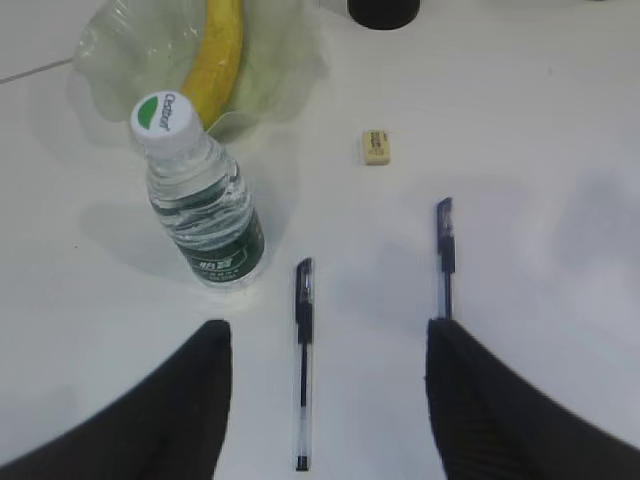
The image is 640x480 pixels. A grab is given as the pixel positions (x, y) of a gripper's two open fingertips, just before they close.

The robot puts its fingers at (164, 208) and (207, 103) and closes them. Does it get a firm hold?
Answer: Yes

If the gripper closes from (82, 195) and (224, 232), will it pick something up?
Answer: No

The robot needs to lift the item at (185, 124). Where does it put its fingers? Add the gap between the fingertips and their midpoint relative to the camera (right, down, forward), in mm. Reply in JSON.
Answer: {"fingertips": [[133, 180], [233, 141]], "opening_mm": 58, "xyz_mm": [-75, -35, 271]}

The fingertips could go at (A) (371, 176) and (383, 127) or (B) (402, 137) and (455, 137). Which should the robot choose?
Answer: A

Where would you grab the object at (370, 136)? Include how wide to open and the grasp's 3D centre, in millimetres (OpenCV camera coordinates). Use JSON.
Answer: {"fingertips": [[351, 151], [399, 150]], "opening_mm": 44, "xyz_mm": [50, -67, 450]}

